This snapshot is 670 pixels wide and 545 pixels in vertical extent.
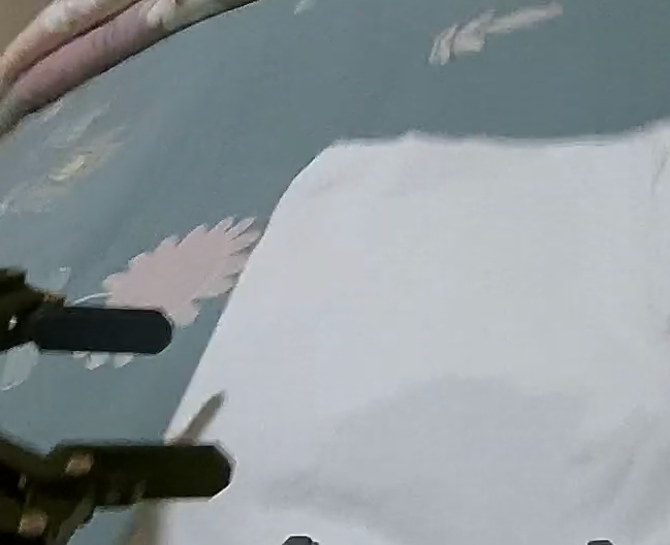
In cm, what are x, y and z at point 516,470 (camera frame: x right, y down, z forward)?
(5.4, 5.9, 22.0)

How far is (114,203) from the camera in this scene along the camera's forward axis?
684 millimetres

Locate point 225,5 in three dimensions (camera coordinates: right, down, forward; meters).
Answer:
(-0.209, -0.486, 1.335)

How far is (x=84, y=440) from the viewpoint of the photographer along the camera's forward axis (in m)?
0.375

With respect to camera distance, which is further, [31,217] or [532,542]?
[31,217]

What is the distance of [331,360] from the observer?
310mm

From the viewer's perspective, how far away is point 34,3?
2.647 metres

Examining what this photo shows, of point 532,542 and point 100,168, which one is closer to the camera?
point 532,542

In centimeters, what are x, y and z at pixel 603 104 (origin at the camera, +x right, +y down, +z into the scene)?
(14.4, -9.5, 39.8)

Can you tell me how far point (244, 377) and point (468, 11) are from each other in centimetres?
43.6

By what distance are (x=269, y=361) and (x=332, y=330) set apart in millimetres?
32

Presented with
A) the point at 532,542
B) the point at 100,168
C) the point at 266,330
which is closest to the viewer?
the point at 532,542

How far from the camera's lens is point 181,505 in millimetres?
290

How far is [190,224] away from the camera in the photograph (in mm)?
534

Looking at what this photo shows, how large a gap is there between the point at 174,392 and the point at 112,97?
928 millimetres

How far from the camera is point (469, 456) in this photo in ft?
0.766

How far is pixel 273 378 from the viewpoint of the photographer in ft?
1.056

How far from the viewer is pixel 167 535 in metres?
0.281

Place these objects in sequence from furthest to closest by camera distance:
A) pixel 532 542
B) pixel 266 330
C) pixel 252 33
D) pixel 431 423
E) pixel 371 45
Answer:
pixel 252 33, pixel 371 45, pixel 266 330, pixel 431 423, pixel 532 542

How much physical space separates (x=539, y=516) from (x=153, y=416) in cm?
21.0

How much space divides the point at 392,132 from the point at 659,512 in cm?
34.9

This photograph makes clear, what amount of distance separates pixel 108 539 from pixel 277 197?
259 millimetres

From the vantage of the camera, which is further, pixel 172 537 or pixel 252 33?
pixel 252 33
